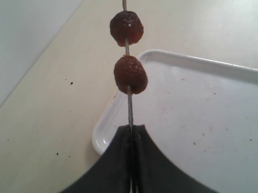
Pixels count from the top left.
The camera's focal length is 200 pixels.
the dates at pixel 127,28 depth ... 5.2 in
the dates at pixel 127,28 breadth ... 0.9 in
